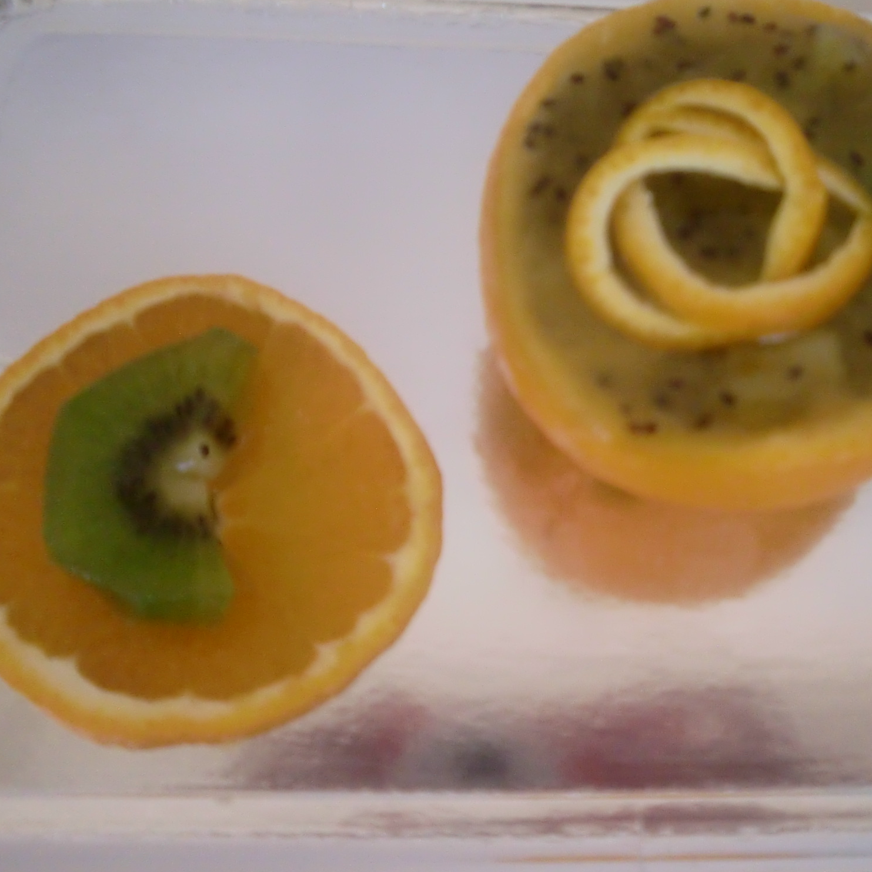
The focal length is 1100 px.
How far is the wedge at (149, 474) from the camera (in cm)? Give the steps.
Endpoints: (182, 339), (182, 622)
Real size ≈ 4.4 cm
Size in the image = 622 − 339 = 283 px
Distance = focal length × real size / size in the image = 1100 × 4.4 / 283 = 17.1 cm
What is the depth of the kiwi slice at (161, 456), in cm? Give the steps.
Endpoints: (209, 328), (207, 620)
Real size ≈ 4.6 cm
Size in the image = √((209 − 207)² + (620 − 328)²) = 292 px
Distance = focal length × real size / size in the image = 1100 × 4.6 / 292 = 17.3 cm
